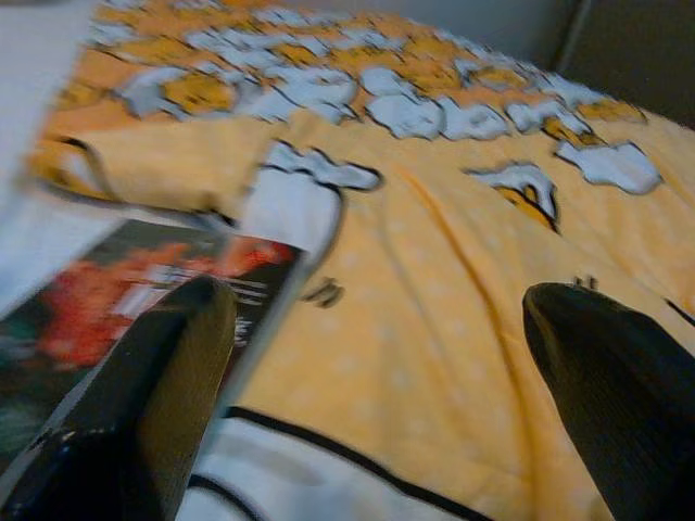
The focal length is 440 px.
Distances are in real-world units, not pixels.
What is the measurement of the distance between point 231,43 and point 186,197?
532 millimetres

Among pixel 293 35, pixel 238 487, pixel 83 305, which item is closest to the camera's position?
pixel 238 487

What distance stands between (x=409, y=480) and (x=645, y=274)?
0.249 meters

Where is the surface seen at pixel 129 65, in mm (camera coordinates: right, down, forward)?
(-292, -256, 582)

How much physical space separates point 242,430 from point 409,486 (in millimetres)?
81

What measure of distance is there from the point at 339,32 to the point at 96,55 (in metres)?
0.489

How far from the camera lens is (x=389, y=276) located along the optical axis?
0.263 m

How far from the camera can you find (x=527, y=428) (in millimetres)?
228

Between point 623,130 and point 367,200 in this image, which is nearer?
point 367,200

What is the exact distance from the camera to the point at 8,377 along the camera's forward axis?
0.690 ft

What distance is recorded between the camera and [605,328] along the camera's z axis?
7.5 centimetres

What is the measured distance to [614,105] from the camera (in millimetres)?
673

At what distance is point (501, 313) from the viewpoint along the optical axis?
25.7 centimetres

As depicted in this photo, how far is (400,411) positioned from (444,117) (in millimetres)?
416

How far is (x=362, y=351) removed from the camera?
229mm

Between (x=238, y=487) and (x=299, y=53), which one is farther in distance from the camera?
(x=299, y=53)

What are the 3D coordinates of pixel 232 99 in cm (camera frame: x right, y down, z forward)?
(-13.8, -18.9, 52.3)

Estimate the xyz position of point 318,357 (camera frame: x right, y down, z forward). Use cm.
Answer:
(-1.5, 5.1, 22.4)

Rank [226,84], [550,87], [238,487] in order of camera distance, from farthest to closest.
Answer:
[550,87], [226,84], [238,487]

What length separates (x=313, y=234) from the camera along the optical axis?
0.279 meters

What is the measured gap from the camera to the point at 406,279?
263 mm

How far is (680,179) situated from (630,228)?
158 mm

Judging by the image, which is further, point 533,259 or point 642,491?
point 533,259
